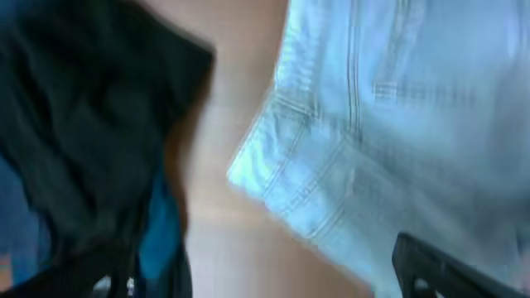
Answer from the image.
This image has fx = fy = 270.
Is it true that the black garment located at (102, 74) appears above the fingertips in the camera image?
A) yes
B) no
A) yes
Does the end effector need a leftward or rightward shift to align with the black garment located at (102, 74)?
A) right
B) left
B) left
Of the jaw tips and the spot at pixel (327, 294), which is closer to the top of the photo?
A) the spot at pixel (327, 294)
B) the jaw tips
B) the jaw tips
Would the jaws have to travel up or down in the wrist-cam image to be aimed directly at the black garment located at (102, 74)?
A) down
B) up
B) up
